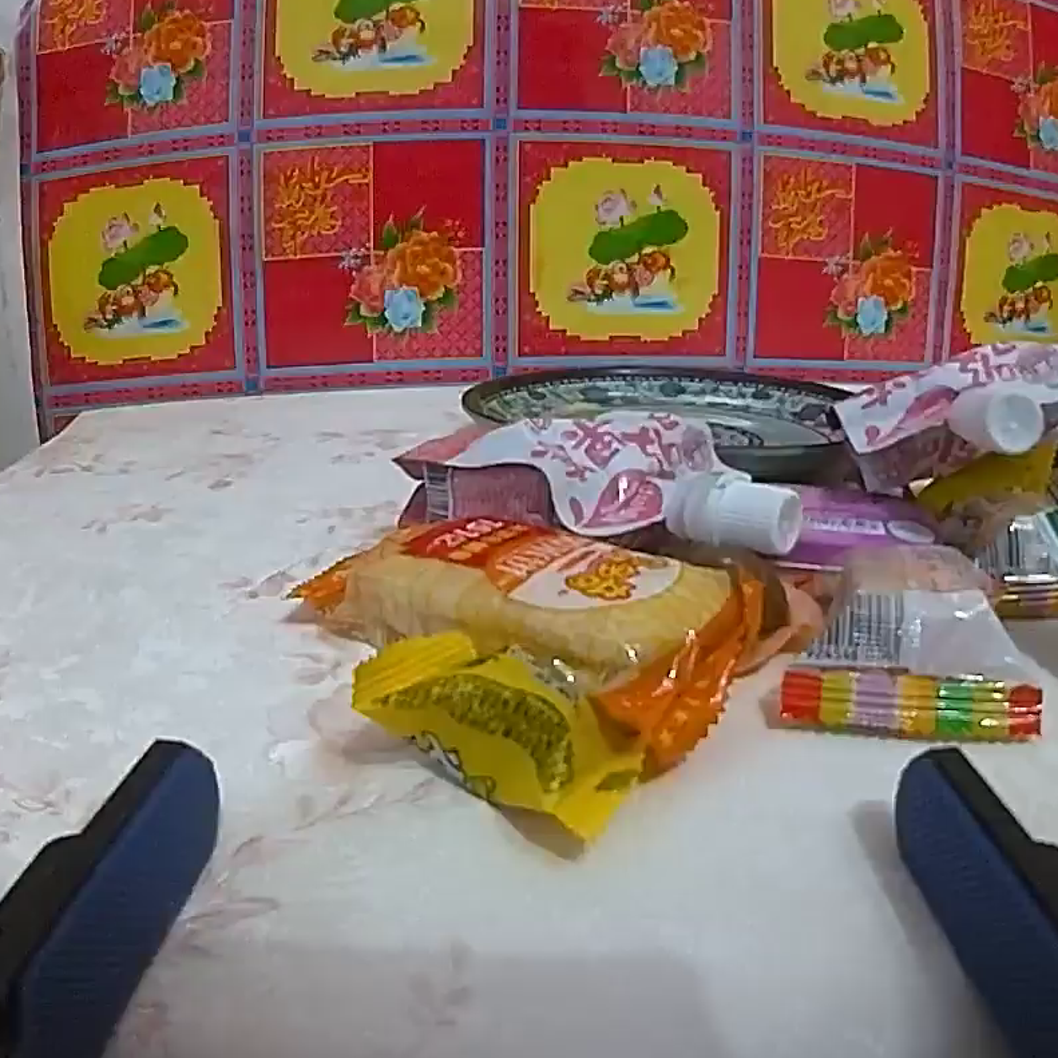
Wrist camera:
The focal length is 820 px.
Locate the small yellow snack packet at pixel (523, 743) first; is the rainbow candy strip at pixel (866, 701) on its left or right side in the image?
Right
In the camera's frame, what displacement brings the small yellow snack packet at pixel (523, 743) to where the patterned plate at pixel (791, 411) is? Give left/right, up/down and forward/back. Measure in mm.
115 mm right, 81 mm up and 252 mm forward
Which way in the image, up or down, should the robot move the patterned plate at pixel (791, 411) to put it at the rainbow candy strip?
Down
